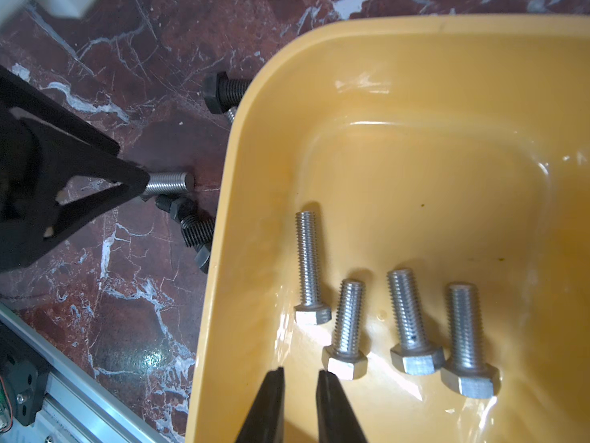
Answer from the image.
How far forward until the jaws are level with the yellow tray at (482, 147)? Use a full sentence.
The approach-axis offset between the TCP and the yellow tray at (482, 147) is 0.084 meters.
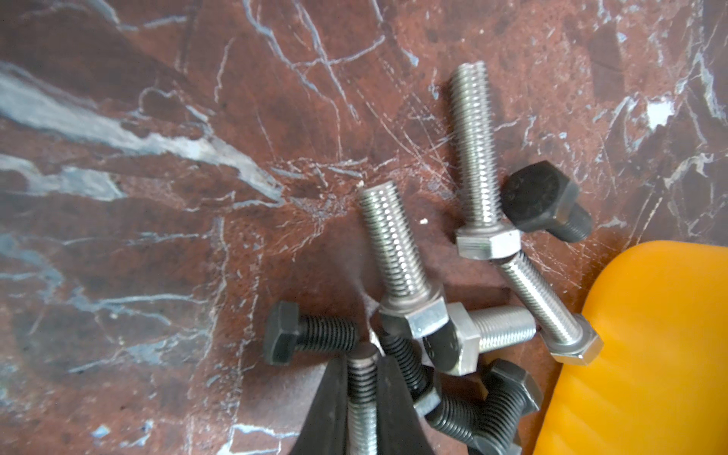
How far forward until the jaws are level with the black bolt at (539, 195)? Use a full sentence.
The approach-axis offset between the TCP and the black bolt at (539, 195) is 0.030 meters.
